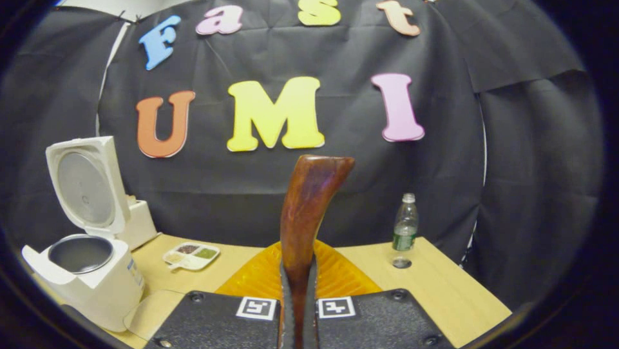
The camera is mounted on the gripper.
(1) Out of the point at 413,204 and the point at 172,239, which one is the farther away?
Solution: point at 172,239
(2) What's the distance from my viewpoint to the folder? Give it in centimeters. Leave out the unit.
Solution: no folder in this image
(3) How much distance separates the camera from the plastic bottle? Give it in centimeters. Leave out the unit.
Solution: 45.3
(4) Any idea how far the point at 374,228 is from the point at 437,265? Give it in centimeters. Leave out the unit.
Solution: 32.3
